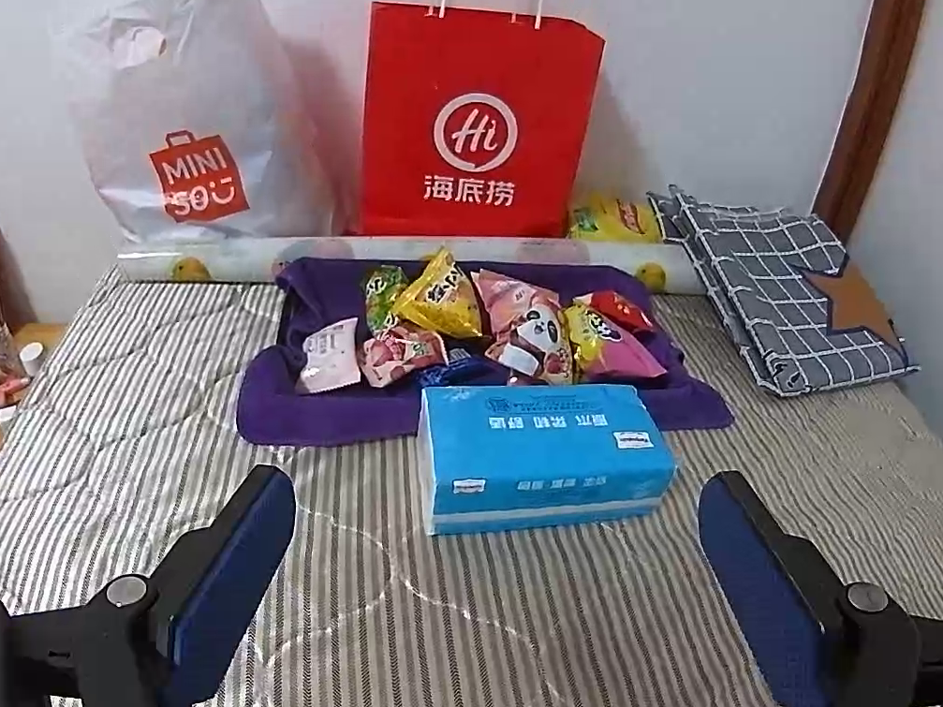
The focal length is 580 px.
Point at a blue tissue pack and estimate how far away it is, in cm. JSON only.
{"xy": [542, 451], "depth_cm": 34.1}
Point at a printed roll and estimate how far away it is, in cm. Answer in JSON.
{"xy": [205, 264], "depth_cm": 52.2}
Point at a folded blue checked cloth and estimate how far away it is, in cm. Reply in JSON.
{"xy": [776, 292], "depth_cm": 61.3}
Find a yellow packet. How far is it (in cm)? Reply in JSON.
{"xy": [617, 222], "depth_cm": 70.1}
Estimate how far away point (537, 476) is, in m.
0.329
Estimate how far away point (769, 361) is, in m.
0.516
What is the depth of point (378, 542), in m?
0.335
